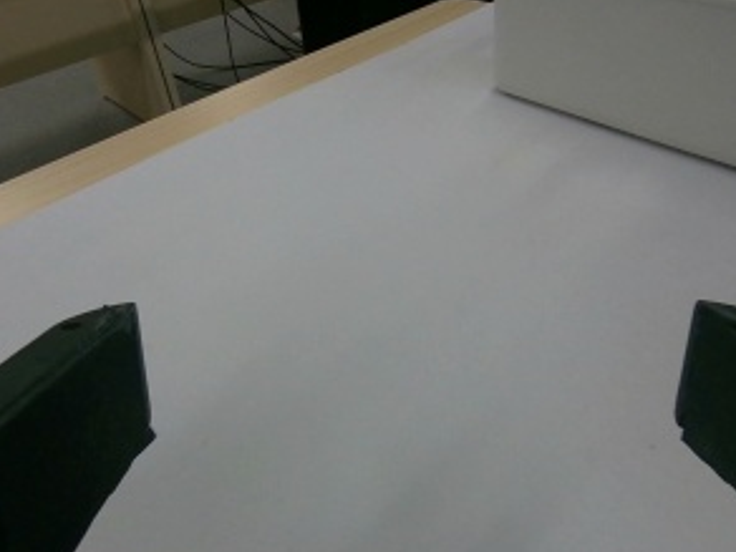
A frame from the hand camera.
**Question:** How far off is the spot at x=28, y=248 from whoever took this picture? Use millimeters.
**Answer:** It's roughly 320 mm from the lens.

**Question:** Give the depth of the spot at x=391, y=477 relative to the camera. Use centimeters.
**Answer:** 20.7 cm.

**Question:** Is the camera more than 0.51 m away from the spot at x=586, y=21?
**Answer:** No.

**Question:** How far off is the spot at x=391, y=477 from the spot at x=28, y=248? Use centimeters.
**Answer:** roughly 25.5 cm

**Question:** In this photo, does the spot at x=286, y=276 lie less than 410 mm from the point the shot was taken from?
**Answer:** Yes.

